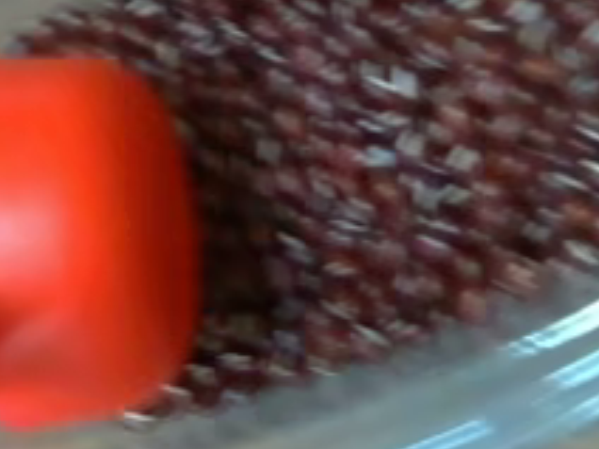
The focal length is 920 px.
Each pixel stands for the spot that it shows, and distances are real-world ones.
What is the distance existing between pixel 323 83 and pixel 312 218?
0.025 m

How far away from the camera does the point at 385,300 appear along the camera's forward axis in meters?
0.167

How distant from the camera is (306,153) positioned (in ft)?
0.565

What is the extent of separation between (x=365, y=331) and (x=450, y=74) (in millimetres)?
49

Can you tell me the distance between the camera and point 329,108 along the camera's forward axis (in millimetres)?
171

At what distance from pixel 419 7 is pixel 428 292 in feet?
0.166

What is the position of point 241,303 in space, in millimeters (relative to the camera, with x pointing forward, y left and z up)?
(178, 11, -15)

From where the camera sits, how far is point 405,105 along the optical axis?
0.165 m

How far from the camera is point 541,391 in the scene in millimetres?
186

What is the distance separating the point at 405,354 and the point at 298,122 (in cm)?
5.8

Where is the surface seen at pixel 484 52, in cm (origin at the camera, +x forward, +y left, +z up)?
(15.6, -3.2, 3.0)

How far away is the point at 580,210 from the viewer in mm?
146

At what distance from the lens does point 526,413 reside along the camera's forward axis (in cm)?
18.8

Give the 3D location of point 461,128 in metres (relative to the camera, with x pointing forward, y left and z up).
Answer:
(0.160, -0.028, 0.017)

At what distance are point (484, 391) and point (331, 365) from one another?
3.7 cm

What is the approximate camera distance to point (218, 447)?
216 millimetres

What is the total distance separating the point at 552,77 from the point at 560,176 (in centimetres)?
1.6

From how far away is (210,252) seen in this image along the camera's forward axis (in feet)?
0.584
